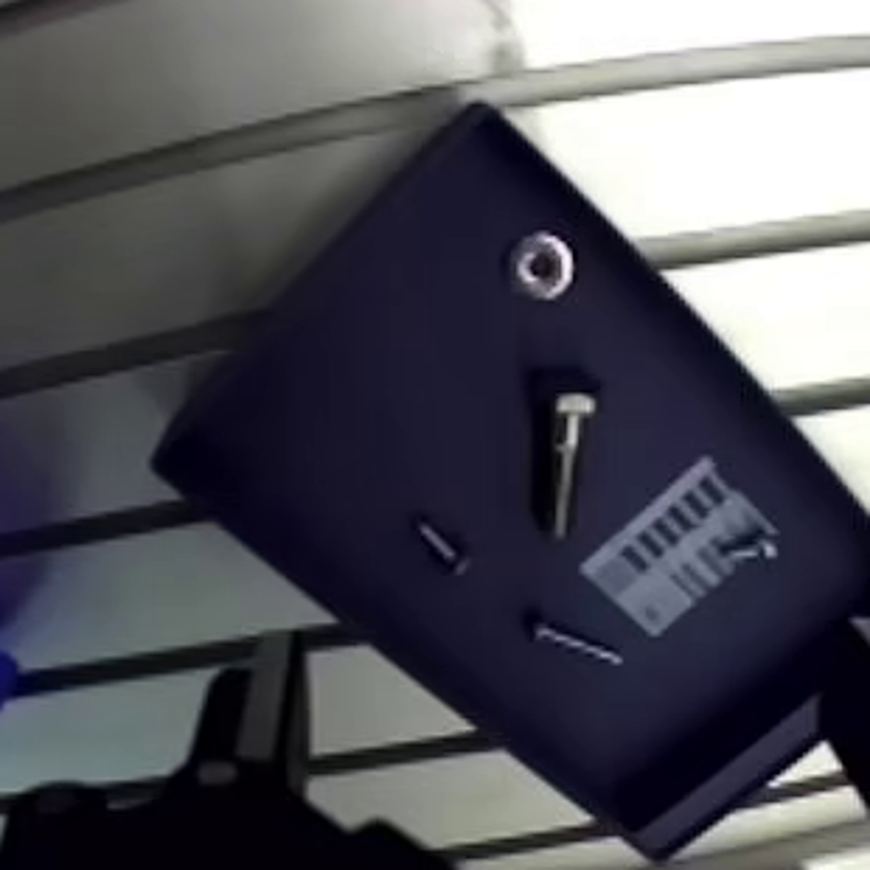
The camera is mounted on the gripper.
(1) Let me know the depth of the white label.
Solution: 31.4 cm
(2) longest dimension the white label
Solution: 5.0 cm
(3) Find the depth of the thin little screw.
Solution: 32.0 cm
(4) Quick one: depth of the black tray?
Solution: 28.9 cm
